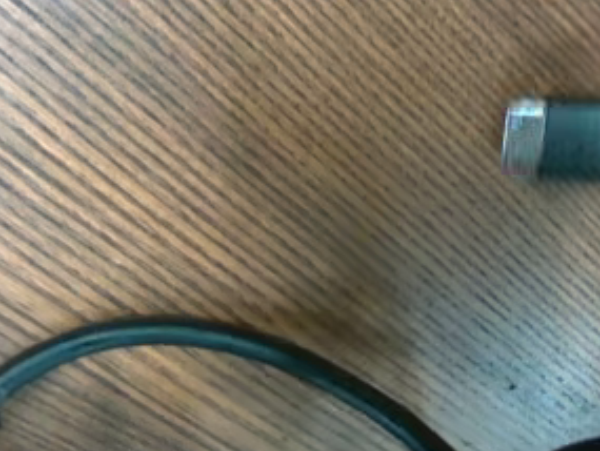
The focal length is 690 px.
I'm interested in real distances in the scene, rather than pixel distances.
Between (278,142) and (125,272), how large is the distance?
0.122 ft

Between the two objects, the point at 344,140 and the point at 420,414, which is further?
the point at 420,414

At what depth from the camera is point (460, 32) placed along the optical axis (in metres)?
0.124

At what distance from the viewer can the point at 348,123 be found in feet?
0.412

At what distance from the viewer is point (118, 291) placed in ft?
0.422

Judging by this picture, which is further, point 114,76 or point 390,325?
point 390,325

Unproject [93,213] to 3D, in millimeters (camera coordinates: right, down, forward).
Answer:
(-36, -2, 124)

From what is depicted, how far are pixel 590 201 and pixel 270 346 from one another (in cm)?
7.2

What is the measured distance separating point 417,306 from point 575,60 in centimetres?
5.7

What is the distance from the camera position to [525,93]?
0.129 metres

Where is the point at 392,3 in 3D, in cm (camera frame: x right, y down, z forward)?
(1.6, -3.9, 12.0)

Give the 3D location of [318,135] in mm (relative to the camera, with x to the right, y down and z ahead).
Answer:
(4, -16, 126)

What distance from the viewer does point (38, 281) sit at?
0.126 m

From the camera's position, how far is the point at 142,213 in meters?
0.125

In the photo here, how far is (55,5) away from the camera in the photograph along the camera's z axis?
0.113 meters

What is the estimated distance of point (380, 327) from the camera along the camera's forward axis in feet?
0.457

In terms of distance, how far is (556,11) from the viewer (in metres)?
0.125

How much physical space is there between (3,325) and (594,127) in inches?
4.64

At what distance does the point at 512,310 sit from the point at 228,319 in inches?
2.36

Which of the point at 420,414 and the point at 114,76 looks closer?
the point at 114,76

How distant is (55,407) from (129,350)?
1.9cm
